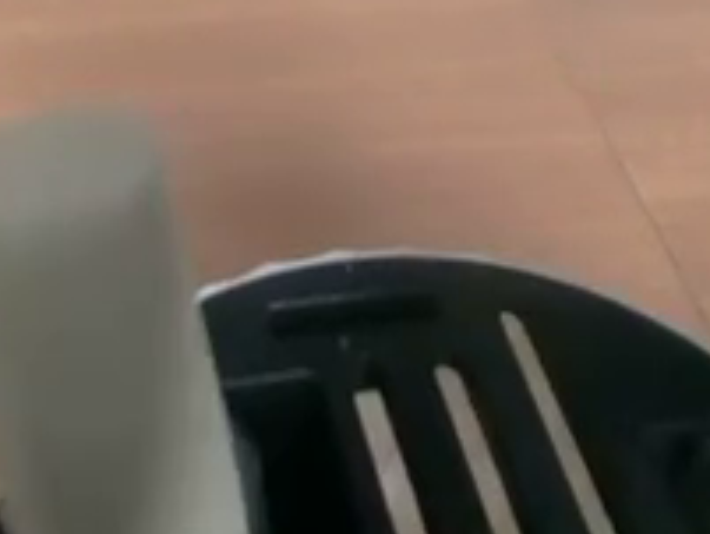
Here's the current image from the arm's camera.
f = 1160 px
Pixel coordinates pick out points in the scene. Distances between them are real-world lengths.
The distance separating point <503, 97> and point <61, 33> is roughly 21 centimetres.
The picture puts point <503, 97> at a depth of 56 centimetres.
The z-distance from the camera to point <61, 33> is 55 centimetres.
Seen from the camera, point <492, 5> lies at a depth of 61 centimetres.
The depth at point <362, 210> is 50 centimetres.
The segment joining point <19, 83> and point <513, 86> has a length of 23 centimetres.
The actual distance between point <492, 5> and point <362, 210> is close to 17 centimetres.
